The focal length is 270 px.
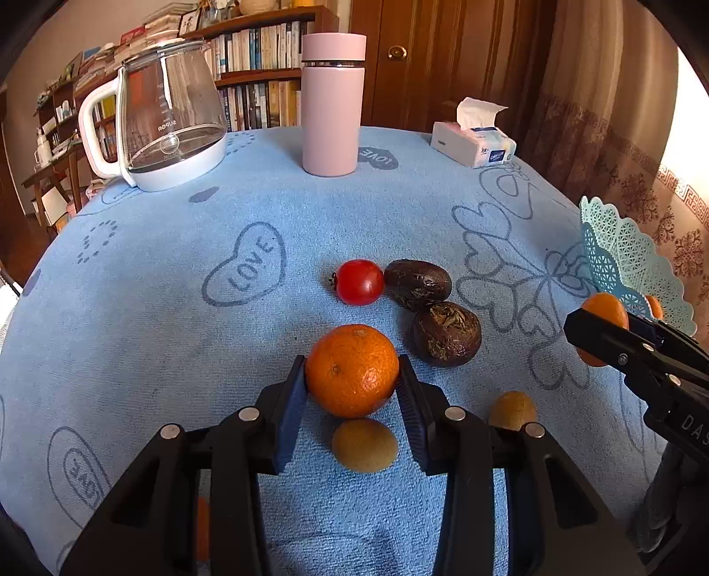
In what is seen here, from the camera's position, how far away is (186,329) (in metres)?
0.144

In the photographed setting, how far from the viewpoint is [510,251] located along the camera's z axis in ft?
0.713

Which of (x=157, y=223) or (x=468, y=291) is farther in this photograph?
(x=157, y=223)

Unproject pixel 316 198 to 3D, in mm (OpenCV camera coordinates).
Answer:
(-34, -88, 245)

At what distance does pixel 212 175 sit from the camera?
275 millimetres

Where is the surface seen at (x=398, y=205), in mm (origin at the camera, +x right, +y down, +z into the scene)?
(44, -83, 248)

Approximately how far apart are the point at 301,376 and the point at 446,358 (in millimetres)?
75

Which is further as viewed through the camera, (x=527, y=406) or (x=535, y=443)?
(x=527, y=406)

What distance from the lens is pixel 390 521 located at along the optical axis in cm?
8.9

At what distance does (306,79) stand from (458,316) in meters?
0.255

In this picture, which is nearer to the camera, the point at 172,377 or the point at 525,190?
the point at 172,377

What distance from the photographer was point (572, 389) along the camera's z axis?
0.131m

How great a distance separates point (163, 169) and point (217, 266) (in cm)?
18.5

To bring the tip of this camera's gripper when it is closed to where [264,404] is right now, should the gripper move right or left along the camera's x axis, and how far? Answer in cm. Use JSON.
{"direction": "left", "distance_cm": 3.0}

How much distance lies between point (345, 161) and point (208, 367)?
24.8cm

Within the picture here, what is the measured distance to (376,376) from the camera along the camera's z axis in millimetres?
102

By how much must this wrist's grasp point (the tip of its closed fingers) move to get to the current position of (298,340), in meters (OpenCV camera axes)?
(-0.029, -0.008, 0.019)

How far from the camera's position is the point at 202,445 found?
6.5 centimetres

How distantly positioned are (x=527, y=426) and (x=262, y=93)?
1.206 metres

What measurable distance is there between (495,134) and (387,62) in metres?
0.834

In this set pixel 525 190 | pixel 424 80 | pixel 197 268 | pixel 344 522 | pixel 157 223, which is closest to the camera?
pixel 344 522

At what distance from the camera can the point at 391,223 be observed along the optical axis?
0.228 meters

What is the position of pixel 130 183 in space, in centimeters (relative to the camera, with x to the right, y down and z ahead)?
(-29.8, -14.6, 25.3)

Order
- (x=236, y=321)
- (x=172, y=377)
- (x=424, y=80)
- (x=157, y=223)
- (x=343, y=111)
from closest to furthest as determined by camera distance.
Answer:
(x=172, y=377) < (x=236, y=321) < (x=157, y=223) < (x=343, y=111) < (x=424, y=80)

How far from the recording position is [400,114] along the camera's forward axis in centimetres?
97.8

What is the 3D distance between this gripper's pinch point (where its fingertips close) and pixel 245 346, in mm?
61

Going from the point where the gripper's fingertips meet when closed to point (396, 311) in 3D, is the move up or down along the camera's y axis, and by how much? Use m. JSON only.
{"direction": "up", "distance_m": 0.023}
